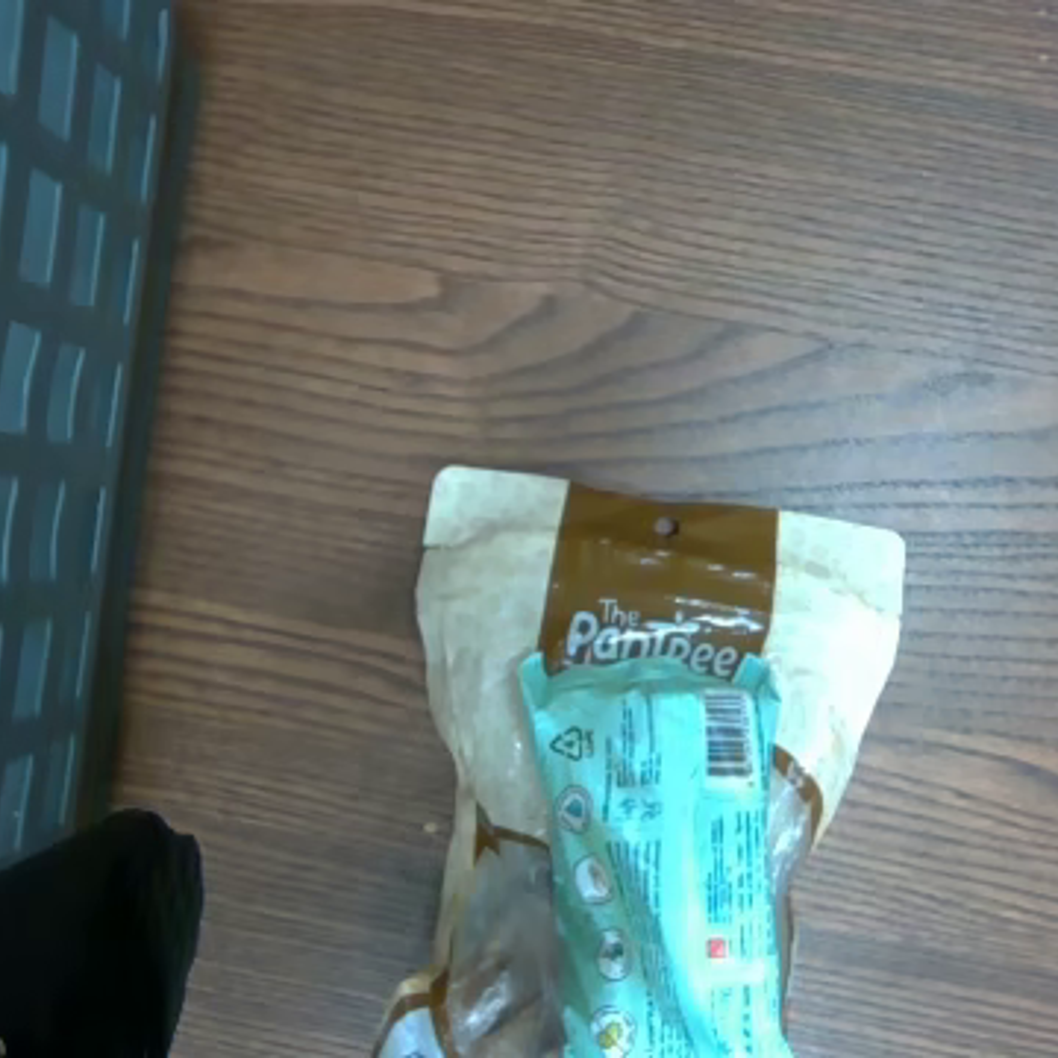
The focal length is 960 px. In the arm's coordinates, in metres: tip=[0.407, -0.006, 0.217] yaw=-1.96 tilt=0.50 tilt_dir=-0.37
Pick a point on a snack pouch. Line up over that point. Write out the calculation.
Snack pouch: at (665, 606)
Going straight down, the gripper lands at: (644, 673)
Gap right in the picture ≈ 0.005 m
Gap up in the picture ≈ 0.018 m
Picture right, in the arm's axes = (cos(yaw), sin(yaw)) = (cos(-1.96), sin(-1.96)) = (-0.379, -0.925)
Picture up, in the arm's axes = (-sin(yaw), cos(yaw)) = (0.925, -0.379)
Move = gap right × picture right + gap up × picture up = 0.005 × (-0.379, -0.925) + 0.018 × (0.925, -0.379) = (0.015, -0.011) m
Target = tip + move = (0.407, -0.006) + (0.015, -0.011) = (0.422, -0.017) m
Length of the move = √(0.015² + (-0.011)²) = 0.019 m
Lined up already (within 0.02 m)? 0.019 < 0.02, so yes
